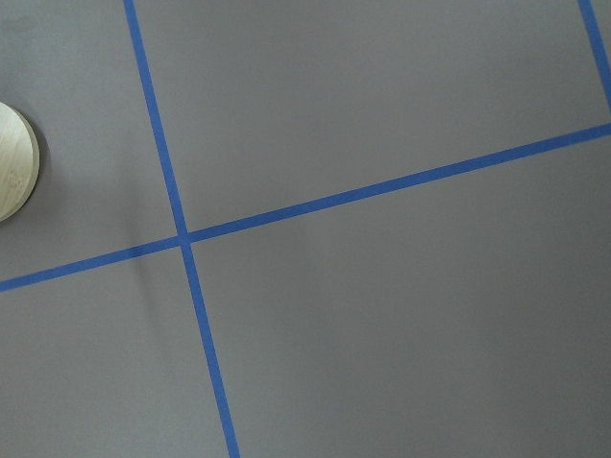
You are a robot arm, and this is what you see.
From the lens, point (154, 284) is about 41.9 centimetres away.
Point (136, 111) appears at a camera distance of 42.4 centimetres.
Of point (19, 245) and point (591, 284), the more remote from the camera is point (19, 245).
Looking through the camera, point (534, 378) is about 38.0 centimetres away.
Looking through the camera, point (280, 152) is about 40.8 centimetres away.
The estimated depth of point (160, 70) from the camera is 42.2 centimetres.
